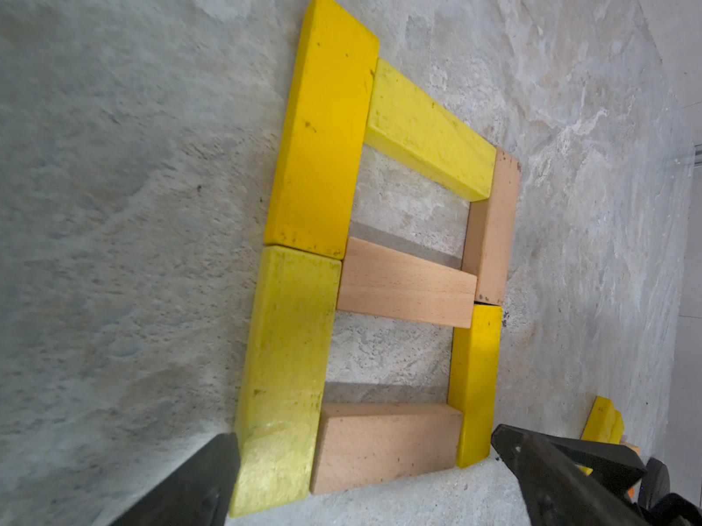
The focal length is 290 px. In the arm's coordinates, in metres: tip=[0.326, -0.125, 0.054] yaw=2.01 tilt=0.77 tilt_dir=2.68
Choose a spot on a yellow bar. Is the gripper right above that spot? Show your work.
Yellow bar: at (279, 404)
Going straight down, the gripper lands at: (331, 405)
Offset right in the picture ≈ -0.022 m
Offset up in the picture ≈ 0.007 m
Picture right, in the arm's axes = (cos(yaw), sin(yaw)) = (cos(2.01), sin(2.01)) = (-0.425, 0.905)
Picture up, in the arm's axes = (-sin(yaw), cos(yaw)) = (-0.905, -0.425)
Move = offset right × picture right + offset up × picture up = -0.022 × (-0.425, 0.905) + 0.007 × (-0.905, -0.425) = (0.003, -0.023) m
Target = tip + move = (0.326, -0.125) + (0.003, -0.023) = (0.329, -0.148) m
Length of the move = √(0.003² + (-0.023)²) = 0.023 m
Lined up (within 0.02 m)? 0.023 ≥ 0.02, so no
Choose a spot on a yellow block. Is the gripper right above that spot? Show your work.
Yellow block: at (413, 130)
Going straight down, the gripper lands at: (331, 405)
Offset right in the picture ≈ 0.040 m
Offset up in the picture ≈ 0.113 m
Picture right, in the arm's axes = (cos(yaw), sin(yaw)) = (cos(2.01), sin(2.01)) = (-0.425, 0.905)
Picture up, in the arm's axes = (-sin(yaw), cos(yaw)) = (-0.905, -0.425)
Move = offset right × picture right + offset up × picture up = 0.040 × (-0.425, 0.905) + 0.113 × (-0.905, -0.425) = (-0.119, -0.012) m
Target = tip + move = (0.326, -0.125) + (-0.119, -0.012) = (0.207, -0.137) m
Length of the move = √((-0.119)² + (-0.012)²) = 0.120 m
Lined up (within 0.02 m)? 0.120 ≥ 0.02, so no
